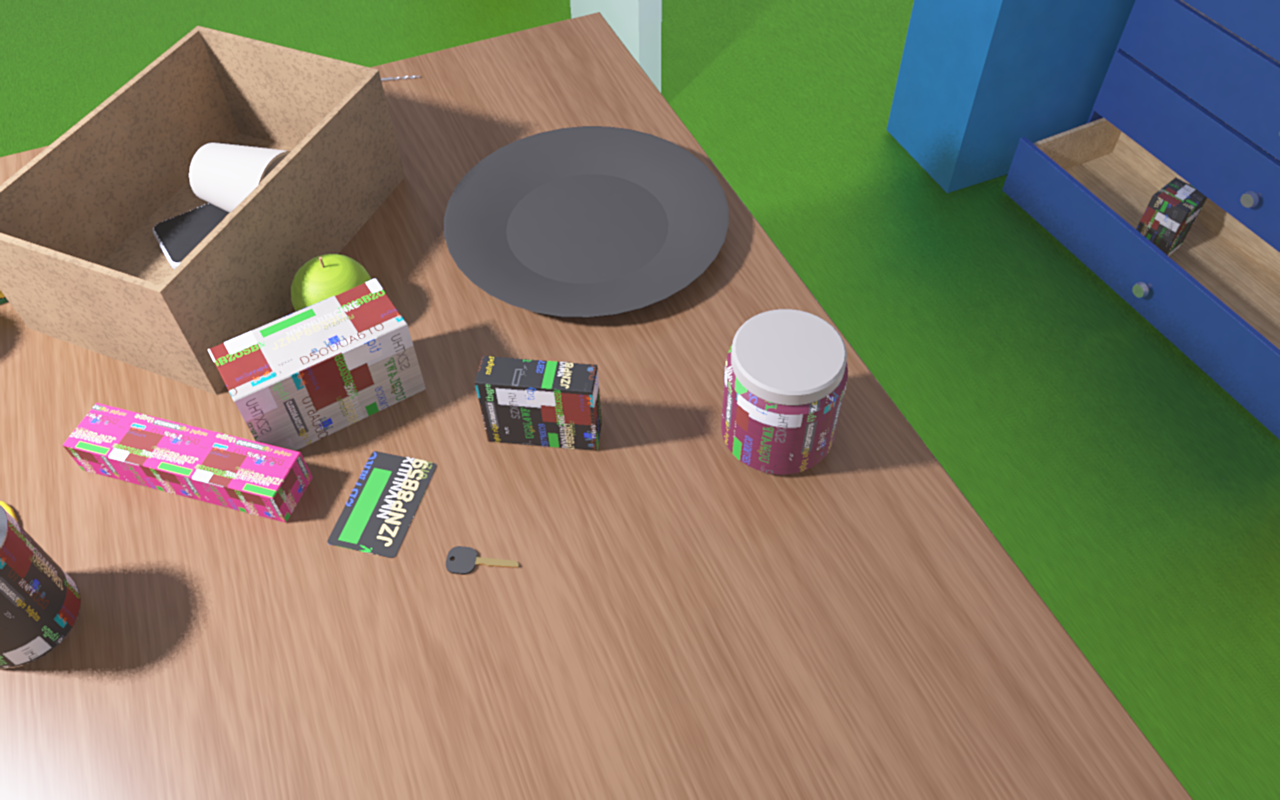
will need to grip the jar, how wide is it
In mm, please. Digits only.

84

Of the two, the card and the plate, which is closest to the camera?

card

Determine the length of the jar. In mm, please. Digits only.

123

